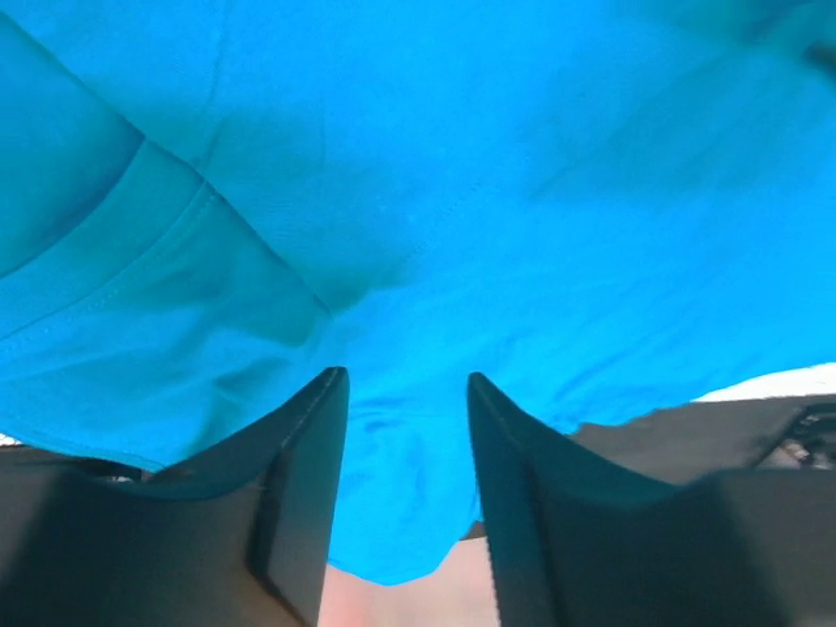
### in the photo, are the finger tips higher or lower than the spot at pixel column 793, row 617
The finger tips are higher in the photo.

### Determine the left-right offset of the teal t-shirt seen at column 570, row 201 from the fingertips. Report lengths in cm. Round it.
From here, 6 centimeters right.

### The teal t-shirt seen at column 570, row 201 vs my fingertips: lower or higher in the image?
In the image, the teal t-shirt seen at column 570, row 201 appears higher than the fingertips.

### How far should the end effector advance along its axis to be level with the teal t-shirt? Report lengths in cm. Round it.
About 6 centimeters.

